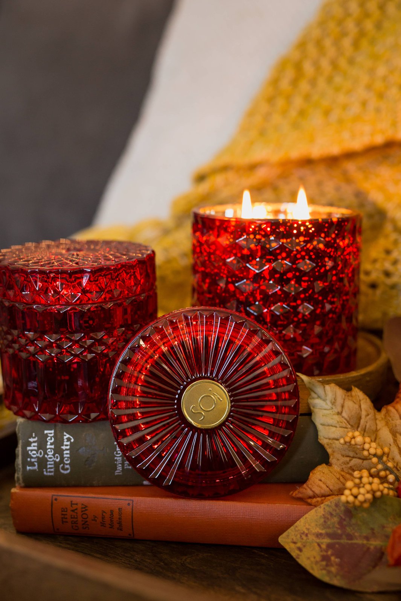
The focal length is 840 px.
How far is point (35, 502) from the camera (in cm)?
46.6
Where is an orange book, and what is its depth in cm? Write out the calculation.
Location: (160, 513)
Edge pixels: (11, 508), (309, 510)
Size in the image = √((309 - 11)² + (510 - 508)²) = 298 px
True size ≈ 16.2 cm
Depth = focal length · true size / size in the image = 840 · 16.2 / 298 = 45.7 cm
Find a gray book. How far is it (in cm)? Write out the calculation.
Location: (109, 463)
Edge pixels: (16, 458), (326, 456)
Size in the image = √((326 - 16)² + (458 - 456)²) = 310 px
True size ≈ 17.6 cm
Depth = focal length · true size / size in the image = 840 · 17.6 / 310 = 47.7 cm
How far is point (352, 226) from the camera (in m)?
0.50
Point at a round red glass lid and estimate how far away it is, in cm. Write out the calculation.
Location: (204, 403)
Edge pixels: (143, 329), (264, 475)
Size in the image = √((264 - 143)² + (475 - 329)²) = 190 px
True size ≈ 10.1 cm
Depth = focal length · true size / size in the image = 840 · 10.1 / 190 = 44.7 cm
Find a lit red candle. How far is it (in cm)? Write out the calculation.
Location: (285, 274)
Edge pixels: (200, 208), (355, 336)
Size in the image = √((355 - 200)² + (336 - 208)²) = 201 px
True size ≈ 11.7 cm
Depth = focal length · true size / size in the image = 840 · 11.7 / 201 = 48.9 cm
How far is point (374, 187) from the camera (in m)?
0.62
